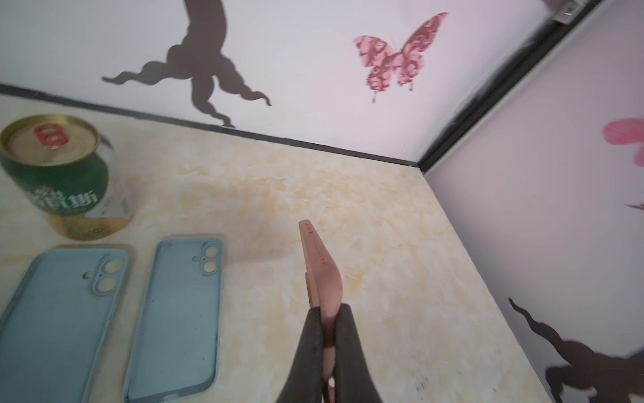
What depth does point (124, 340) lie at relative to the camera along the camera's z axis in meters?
0.214

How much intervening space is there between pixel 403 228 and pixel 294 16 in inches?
16.15

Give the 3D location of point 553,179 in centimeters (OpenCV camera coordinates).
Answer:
(45.6, -2.3, 45.0)

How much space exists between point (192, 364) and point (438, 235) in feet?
1.594

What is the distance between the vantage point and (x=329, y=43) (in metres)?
0.402

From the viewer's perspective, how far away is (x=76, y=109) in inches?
12.80

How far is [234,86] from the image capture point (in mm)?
410

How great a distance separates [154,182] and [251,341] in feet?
0.774

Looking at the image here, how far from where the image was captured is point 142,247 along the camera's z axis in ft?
0.861

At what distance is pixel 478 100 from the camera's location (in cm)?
57.0

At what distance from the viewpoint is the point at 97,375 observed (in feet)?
0.642

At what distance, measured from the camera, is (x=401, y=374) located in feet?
0.989

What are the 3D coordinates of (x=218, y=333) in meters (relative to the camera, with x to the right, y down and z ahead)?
(-0.117, 0.144, 0.244)

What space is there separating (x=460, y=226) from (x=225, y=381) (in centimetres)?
60.8

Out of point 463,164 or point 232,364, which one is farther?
point 463,164

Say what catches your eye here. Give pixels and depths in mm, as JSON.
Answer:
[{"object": "pink phone case", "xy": [322, 271], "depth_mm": 94}]

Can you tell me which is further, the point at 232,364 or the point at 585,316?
the point at 585,316

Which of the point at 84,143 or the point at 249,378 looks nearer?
the point at 84,143
